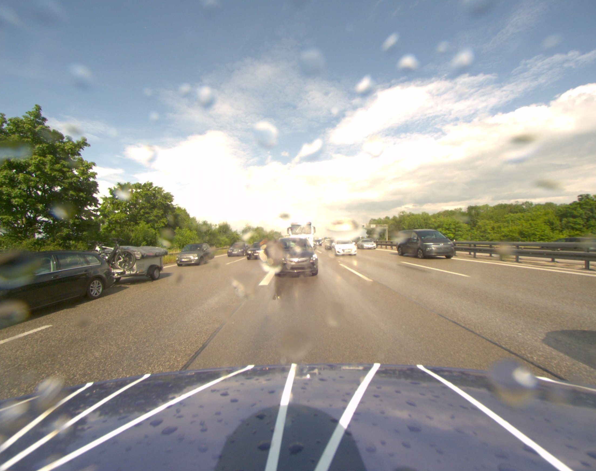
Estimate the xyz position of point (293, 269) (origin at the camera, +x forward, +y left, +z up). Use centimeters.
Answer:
(972, 18, -136)

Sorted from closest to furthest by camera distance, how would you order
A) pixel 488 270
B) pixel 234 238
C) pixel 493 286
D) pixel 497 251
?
pixel 493 286
pixel 488 270
pixel 497 251
pixel 234 238

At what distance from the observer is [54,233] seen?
13.8 m

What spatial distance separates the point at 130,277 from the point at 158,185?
27945 millimetres

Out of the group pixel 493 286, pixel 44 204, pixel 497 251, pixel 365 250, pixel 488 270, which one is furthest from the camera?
pixel 365 250

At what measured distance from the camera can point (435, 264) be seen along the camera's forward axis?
13.4 m

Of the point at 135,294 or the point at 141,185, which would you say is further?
the point at 141,185

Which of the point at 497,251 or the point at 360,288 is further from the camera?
the point at 497,251

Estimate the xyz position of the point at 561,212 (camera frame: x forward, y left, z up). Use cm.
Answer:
(5605, -5925, 507)

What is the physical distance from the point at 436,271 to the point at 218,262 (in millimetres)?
14544

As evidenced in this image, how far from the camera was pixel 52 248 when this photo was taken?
1266 cm

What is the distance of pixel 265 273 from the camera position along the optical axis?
11889 mm

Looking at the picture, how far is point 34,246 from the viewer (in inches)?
485

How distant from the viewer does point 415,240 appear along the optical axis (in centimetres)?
1705

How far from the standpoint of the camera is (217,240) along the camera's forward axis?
40.7 meters

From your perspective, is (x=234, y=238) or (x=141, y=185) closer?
(x=141, y=185)

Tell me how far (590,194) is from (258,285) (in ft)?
257

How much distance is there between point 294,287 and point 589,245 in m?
13.3

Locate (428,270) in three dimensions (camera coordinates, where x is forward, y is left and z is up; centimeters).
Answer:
(1112, -588, -160)

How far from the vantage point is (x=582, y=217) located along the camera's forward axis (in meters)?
52.3

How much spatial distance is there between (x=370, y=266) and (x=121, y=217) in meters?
29.0

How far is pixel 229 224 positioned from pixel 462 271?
4542 centimetres

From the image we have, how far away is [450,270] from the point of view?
1099 centimetres
